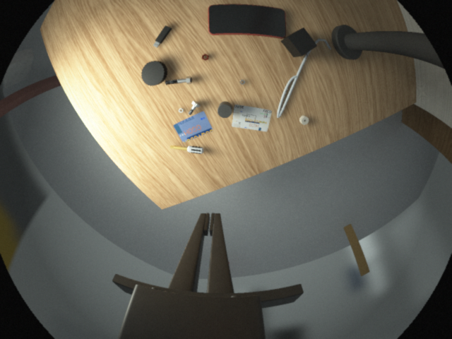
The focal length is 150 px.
depth of the cylinder: 28.4 centimeters
Aim at the card at pixel 193,127 image vertical direction: up
the gear side relative to gripper (left/right): right
the card at pixel 251,118 left-right relation to gripper: right
